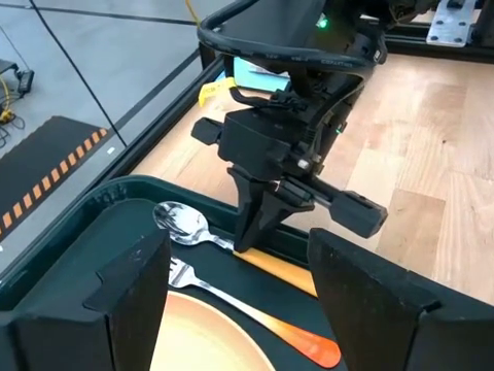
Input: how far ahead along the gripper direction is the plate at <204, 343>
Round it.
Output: 0.13 m ahead.
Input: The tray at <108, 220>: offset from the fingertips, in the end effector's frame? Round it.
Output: Move 0.13 m to the left, 0.12 m down and 0.27 m forward.
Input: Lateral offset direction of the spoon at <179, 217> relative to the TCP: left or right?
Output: Confirmed: left.
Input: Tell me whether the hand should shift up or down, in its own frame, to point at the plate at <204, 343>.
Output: It's down.
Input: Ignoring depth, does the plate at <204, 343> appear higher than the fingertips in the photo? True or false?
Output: False.
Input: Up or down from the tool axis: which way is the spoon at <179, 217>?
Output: It's down in the gripper's frame.
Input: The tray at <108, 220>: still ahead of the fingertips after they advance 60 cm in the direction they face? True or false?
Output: False
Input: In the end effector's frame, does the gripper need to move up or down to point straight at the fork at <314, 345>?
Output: It's down.
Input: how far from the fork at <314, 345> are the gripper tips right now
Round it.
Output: approx 0.21 m
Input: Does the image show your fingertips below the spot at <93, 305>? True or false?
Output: False.
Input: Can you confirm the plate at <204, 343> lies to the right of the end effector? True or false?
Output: False
